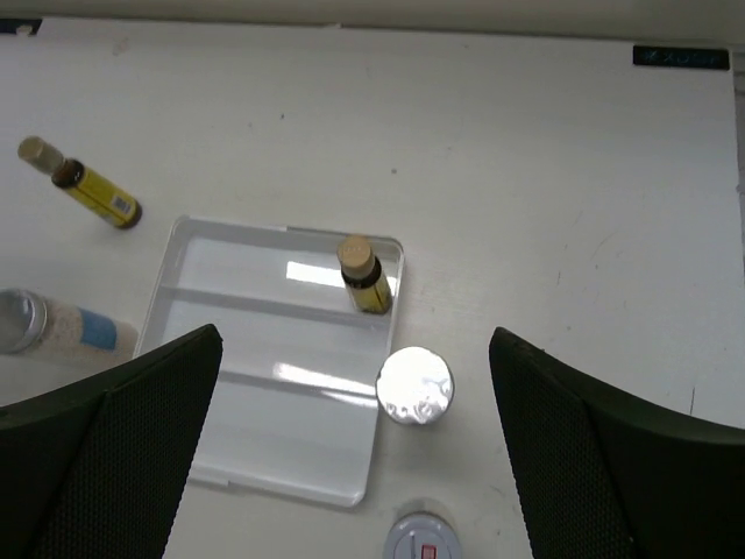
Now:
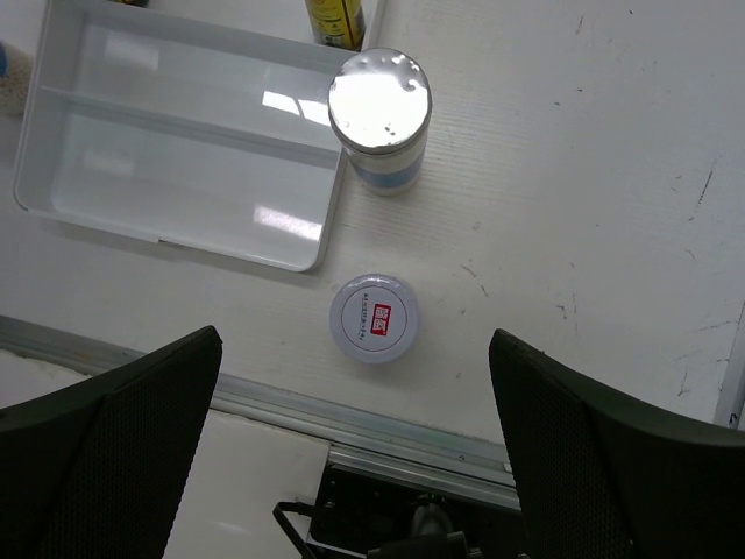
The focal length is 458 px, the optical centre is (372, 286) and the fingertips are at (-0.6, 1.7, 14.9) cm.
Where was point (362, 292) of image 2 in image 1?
[410, 534]
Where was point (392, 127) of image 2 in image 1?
[426, 406]
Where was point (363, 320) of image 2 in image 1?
out of view
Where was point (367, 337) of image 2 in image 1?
out of view
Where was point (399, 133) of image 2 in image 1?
[432, 411]
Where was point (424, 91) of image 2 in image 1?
[448, 379]
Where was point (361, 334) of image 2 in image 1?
out of view
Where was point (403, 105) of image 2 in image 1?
[433, 390]
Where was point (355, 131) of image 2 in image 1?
[397, 410]
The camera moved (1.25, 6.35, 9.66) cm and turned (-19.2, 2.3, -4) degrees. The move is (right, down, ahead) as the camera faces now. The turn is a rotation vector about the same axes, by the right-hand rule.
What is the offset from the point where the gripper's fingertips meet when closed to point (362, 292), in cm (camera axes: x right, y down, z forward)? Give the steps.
Match in image 1: (410, 534)
Lens distortion: small
Without the rotation = (410, 534) rotated by (19.2, -2.3, 4) degrees = (378, 361)
Shift in y = 361 − 292 = 69 px
Pixels from centre = 361 − 286 = 75 px
Depth = (focal length × move down − pixels from centre × move ahead) / shift = (458 × 6.35 − 75 × 9.66) / 69 = (2908.3 − 724.5) / 69 = 2183.8 / 69 = 31.6 cm
Right of the camera = (x − centre x) × depth / focal length = (362 − 372) × 31.6 / 458 = -0.7 cm
Down from the camera = (y − centre y) × depth / focal length = (292 − 286) × 31.6 / 458 = 0.4 cm
From the fingertips = (right, down, depth) − fingertips = (-0.7, 0.4, 31.6) − (-0.6, 1.7, 14.9) = (-0.1, -1.3, 16.7) cm
Would closing now pinch that exact spot? no
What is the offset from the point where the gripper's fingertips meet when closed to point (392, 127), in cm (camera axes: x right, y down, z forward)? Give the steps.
Match in image 1: (426, 406)
Lens distortion: small
Without the rotation = (426, 406) rotated by (19.2, -2.3, 4) degrees = (403, 252)
Shift in y = 252 − 127 = 125 px
Pixels from centre = 252 − 286 = -34 px
Depth = (focal length × move down − pixels from centre × move ahead) / shift = (458 × 6.35 − (-34) × 9.66) / 125 = (2908.3 − (-328.44)) / 125 = 3236.74 / 125 = 25.9 cm
Right of the camera = (x − centre x) × depth / focal length = (392 − 372) × 25.9 / 458 = 1.1 cm
Down from the camera = (y − centre y) × depth / focal length = (127 − 286) × 25.9 / 458 = -9.0 cm
From the fingertips = (right, down, depth) − fingertips = (1.1, -9.0, 25.9) − (-0.6, 1.7, 14.9) = (1.7, -10.7, 11.0) cm
Would closing now pinch that exact spot? no
